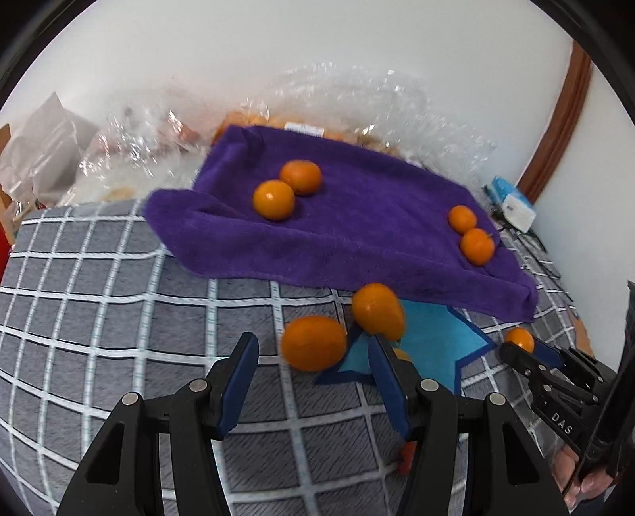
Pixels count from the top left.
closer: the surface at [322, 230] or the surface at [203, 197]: The surface at [203, 197].
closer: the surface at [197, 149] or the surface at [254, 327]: The surface at [254, 327].
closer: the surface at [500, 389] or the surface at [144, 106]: The surface at [500, 389].
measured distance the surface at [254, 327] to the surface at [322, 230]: 10.4cm.
